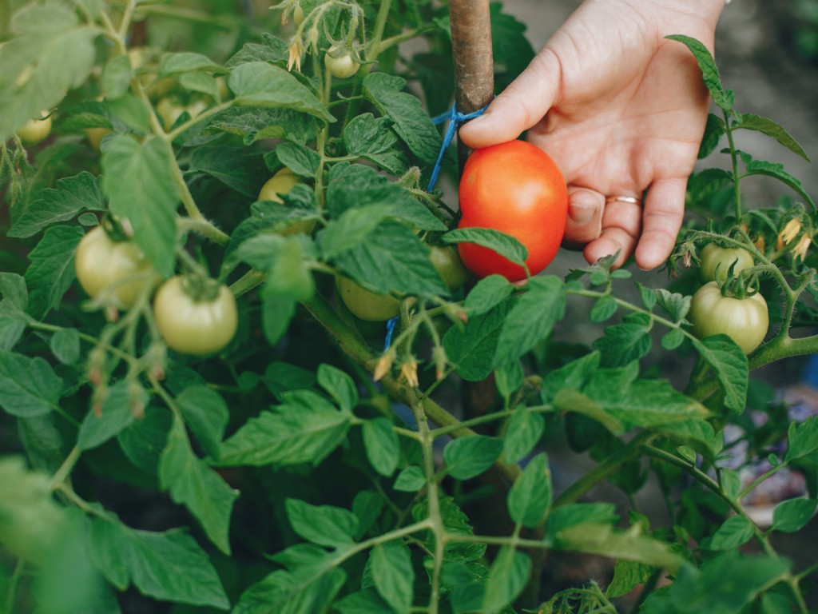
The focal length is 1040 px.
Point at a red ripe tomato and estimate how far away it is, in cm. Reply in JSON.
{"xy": [513, 206], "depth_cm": 58.7}
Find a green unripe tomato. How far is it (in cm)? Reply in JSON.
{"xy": [195, 317], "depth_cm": 45.9}
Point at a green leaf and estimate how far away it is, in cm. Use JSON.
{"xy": [144, 195], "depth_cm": 44.8}
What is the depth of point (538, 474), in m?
0.48
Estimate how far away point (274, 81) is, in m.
0.50
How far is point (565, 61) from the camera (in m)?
0.69
